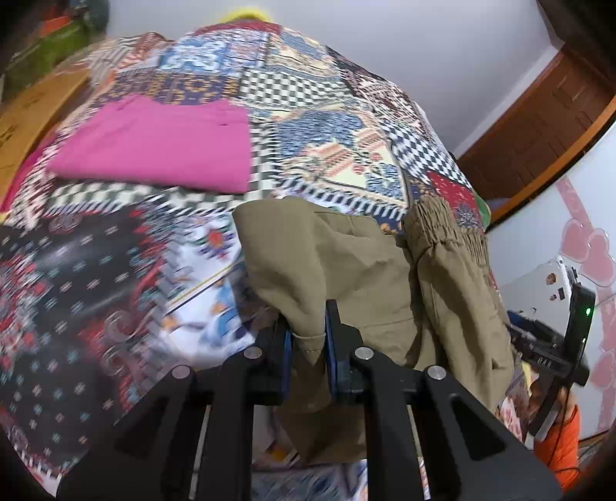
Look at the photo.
How far are the folded pink garment near (162, 150) and pixel (236, 263) from each other?
(A) 8.9 cm
(B) 15.0 cm
-> (B) 15.0 cm
Compute the depth difference, the folded pink garment near (162, 150) minus the pants near (347, 270).
(A) 2.7 cm
(B) 5.2 cm
-> (B) 5.2 cm
depth of pixel (131, 101)
(A) 20.3 cm
(B) 48.3 cm
(C) 31.3 cm
(D) 74.4 cm
-> (A) 20.3 cm
which one is more distant pixel (224, 54) or pixel (347, 284)
(A) pixel (224, 54)
(B) pixel (347, 284)
-> (A) pixel (224, 54)
Say the depth of pixel (179, 382).
(A) 11.1 cm
(B) 5.8 cm
-> (B) 5.8 cm
